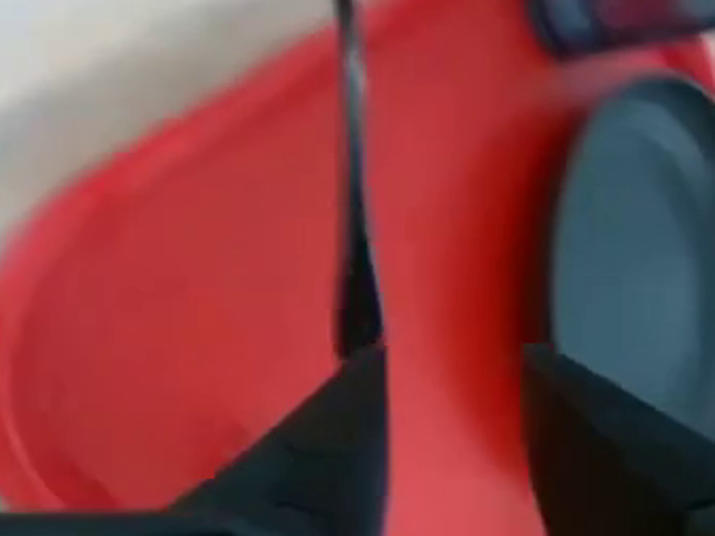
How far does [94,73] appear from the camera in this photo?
0.225 meters

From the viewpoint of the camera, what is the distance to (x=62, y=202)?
20.0 centimetres

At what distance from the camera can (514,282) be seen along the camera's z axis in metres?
0.343

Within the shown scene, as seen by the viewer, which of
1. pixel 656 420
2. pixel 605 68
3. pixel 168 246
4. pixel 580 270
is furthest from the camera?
pixel 605 68

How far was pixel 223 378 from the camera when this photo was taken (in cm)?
24.8

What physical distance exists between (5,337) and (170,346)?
0.185ft

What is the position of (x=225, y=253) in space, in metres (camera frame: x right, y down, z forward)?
(-0.047, -0.005, 0.250)

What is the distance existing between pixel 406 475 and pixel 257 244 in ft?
0.395

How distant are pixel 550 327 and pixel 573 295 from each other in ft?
0.113

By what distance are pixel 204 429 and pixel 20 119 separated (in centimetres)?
11.7

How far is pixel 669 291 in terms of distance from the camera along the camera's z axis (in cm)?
42.2

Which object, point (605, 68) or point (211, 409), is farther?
point (605, 68)

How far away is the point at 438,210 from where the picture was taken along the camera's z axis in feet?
1.029

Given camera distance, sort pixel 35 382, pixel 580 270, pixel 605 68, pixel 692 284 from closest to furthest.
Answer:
1. pixel 35 382
2. pixel 580 270
3. pixel 605 68
4. pixel 692 284

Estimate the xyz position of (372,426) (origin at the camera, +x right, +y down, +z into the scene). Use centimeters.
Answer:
(0.2, 1.9, 8.1)

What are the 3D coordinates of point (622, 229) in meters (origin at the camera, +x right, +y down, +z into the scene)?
(0.155, -0.022, 0.393)

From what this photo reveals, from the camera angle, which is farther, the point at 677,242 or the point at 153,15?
the point at 677,242

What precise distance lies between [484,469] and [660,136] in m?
0.233

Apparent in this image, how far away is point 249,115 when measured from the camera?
245 millimetres

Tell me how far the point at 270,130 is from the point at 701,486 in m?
0.222

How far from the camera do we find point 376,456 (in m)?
0.085

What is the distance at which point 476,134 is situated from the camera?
33.0 centimetres

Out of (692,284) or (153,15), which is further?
(692,284)
